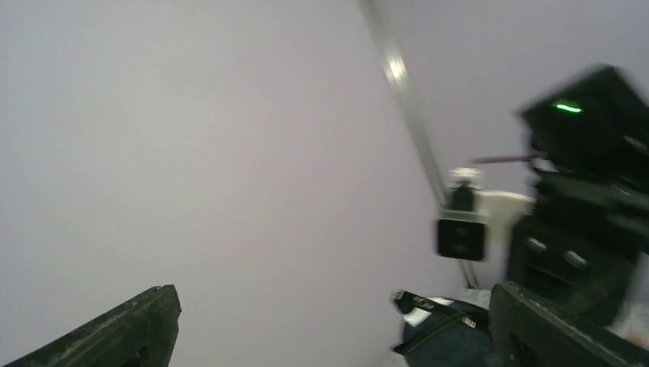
In camera coordinates, the spot at (x=313, y=102) has a depth of 76.7cm.
Of the spot at (x=116, y=324) and the spot at (x=608, y=239), the more remote from the camera is the spot at (x=608, y=239).
The z-distance from the camera to the spot at (x=137, y=178) is 54.3cm.
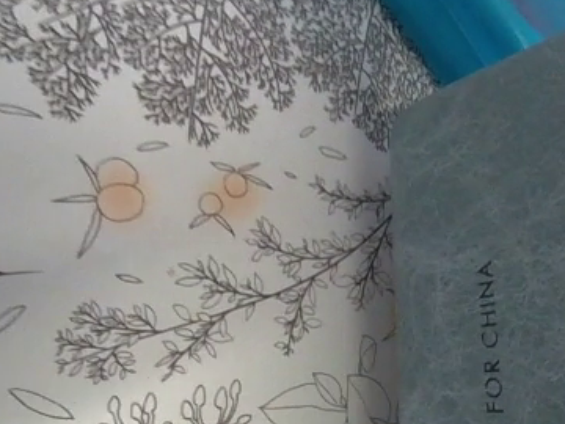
In camera coordinates, the spot at (x=498, y=219) has a depth of 14.5cm.
Of the spot at (x=272, y=418) and the spot at (x=352, y=153), the more remote from the camera is the spot at (x=352, y=153).
The z-distance from the camera to the spot at (x=543, y=69) is 14.3cm.
